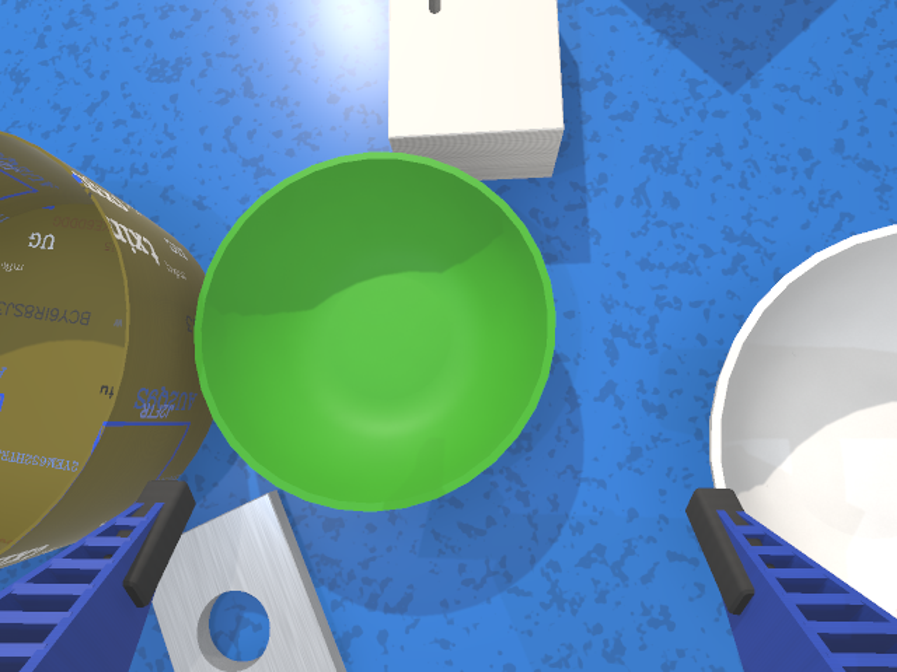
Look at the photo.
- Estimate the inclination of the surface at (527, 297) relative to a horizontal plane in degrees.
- 60°
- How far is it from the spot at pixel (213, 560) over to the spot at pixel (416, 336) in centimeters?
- 13 cm
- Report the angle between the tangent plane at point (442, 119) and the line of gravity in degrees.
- 90°
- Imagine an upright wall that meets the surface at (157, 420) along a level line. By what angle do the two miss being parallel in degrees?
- 2°
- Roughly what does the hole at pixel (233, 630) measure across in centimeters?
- 3 cm
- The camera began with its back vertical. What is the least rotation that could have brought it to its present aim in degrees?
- 79°
